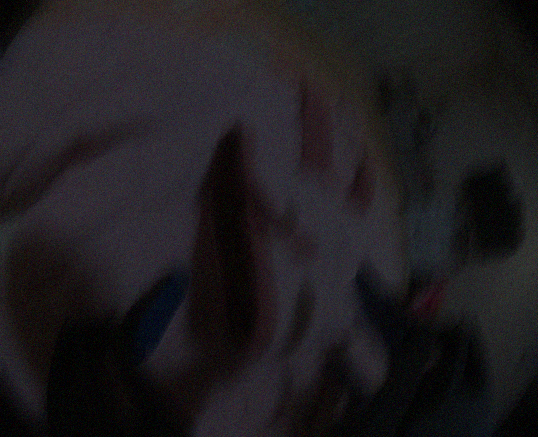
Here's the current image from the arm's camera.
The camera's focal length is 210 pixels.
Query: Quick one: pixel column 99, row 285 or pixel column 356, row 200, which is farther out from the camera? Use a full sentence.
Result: As for pixel column 356, row 200 and pixel column 99, row 285, the farther away is pixel column 356, row 200.
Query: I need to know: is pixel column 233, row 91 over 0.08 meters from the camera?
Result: Yes.
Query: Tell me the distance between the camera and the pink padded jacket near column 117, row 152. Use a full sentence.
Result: Seen from the camera, the pink padded jacket near column 117, row 152 lies at a depth of 0.085 meters.
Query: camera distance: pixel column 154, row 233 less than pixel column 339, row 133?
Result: Yes.
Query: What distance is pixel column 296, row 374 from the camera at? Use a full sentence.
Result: In this image, the depth of pixel column 296, row 374 is roughly 0.159 meters.
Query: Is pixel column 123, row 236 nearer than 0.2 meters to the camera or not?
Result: Yes.
